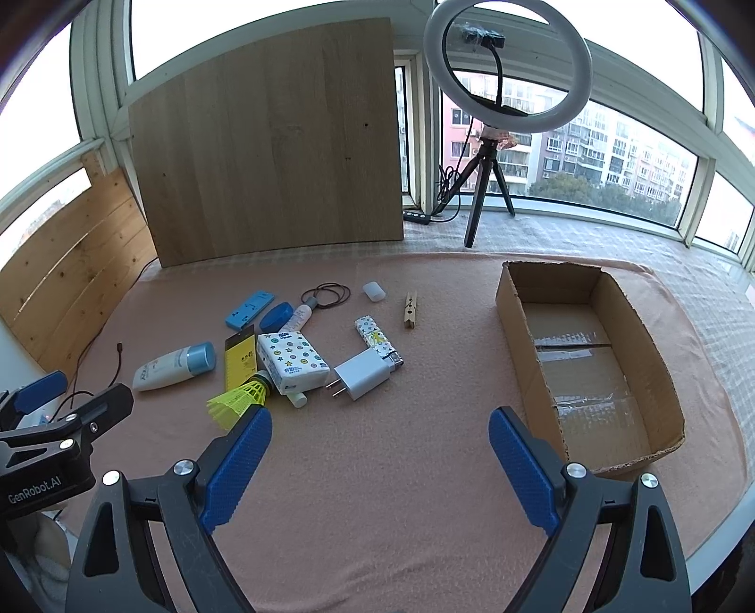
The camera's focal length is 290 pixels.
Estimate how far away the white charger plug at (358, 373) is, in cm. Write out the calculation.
Physical size ≈ 3.7 cm
Edges: (349, 359), (370, 390)
Size in pixels = √((370 - 349)² + (390 - 359)²) = 37 px
Distance from the camera = focal length · physical size / size in pixels = 290 · 3.7 / 37 = 29.0 cm
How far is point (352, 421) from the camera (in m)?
0.257
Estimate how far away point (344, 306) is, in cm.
36.2
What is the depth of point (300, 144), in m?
0.367
